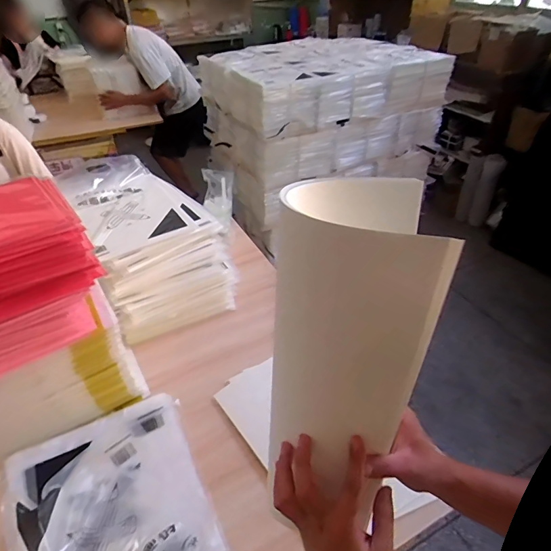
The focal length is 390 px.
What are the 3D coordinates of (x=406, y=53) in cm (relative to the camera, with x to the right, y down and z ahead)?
(68.1, -115.3, 203.3)

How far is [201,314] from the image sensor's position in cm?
105.6

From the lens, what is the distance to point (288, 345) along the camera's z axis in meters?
0.374

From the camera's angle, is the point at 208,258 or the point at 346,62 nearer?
the point at 208,258

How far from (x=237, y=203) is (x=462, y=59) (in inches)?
63.25

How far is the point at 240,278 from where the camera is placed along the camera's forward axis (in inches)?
43.96

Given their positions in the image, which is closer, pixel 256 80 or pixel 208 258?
pixel 208 258

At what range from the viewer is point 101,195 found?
44.08 inches

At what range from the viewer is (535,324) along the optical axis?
1862 mm

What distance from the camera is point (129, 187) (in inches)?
46.27

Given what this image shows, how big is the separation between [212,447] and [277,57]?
1998mm

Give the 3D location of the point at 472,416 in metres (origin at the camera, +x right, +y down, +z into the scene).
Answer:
(0.848, 0.606, 1.679)

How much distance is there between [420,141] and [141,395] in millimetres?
2068

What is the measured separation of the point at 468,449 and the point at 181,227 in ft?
4.469

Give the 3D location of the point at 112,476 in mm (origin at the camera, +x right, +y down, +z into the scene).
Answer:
(-313, 387, 752)

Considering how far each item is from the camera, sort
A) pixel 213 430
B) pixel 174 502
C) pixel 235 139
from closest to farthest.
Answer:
1. pixel 174 502
2. pixel 213 430
3. pixel 235 139

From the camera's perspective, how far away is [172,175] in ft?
9.207

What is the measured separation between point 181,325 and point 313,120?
1.287 m

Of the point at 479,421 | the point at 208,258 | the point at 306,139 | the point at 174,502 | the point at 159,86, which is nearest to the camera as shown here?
the point at 174,502

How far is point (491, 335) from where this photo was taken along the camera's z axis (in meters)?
1.871

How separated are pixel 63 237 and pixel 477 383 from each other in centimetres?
178.6

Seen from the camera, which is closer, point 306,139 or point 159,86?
point 306,139

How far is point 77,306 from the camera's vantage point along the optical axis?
674 millimetres
